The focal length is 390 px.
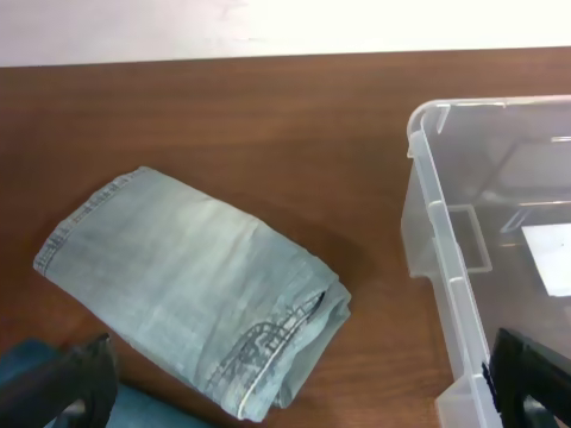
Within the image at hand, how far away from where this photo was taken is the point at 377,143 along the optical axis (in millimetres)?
441

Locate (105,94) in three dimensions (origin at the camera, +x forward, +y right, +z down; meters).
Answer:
(0.513, -0.233, -0.155)

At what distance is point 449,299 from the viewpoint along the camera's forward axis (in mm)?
212

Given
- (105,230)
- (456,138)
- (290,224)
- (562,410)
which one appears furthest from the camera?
(290,224)

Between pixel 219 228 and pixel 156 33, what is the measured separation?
0.316m

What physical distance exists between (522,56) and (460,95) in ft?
0.407

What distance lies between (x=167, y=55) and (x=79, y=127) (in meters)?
0.153

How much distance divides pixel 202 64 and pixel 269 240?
1.039 ft

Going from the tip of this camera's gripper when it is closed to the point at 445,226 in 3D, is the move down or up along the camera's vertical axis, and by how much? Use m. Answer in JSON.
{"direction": "up", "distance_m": 0.026}

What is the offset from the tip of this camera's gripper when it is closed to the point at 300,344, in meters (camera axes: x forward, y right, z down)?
(0.175, 0.006, 0.057)

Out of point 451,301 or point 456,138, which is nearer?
point 451,301

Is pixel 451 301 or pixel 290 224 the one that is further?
pixel 290 224

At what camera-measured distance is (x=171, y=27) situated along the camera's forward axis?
19.85 inches

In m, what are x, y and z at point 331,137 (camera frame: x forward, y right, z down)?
(0.450, 0.054, -0.090)

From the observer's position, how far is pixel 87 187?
1.432 feet

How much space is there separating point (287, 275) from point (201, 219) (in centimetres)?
10.6

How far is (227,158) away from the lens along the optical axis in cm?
44.4

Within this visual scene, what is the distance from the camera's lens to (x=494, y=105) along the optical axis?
0.269 metres

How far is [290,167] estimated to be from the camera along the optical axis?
43.1 cm

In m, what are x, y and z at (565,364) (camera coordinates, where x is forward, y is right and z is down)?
(0.070, 0.053, 0.029)

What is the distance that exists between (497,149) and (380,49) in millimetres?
279

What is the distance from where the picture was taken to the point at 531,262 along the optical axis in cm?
34.8

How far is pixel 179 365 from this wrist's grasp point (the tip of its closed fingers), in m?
0.240

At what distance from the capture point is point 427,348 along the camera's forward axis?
32.2 centimetres

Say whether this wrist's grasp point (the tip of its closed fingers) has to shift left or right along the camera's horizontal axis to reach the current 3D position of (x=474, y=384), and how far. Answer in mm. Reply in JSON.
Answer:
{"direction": "right", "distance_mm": 90}

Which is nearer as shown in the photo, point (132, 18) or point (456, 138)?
point (456, 138)

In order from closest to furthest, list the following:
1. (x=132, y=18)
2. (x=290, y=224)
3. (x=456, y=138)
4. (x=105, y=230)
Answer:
(x=456, y=138) → (x=105, y=230) → (x=290, y=224) → (x=132, y=18)
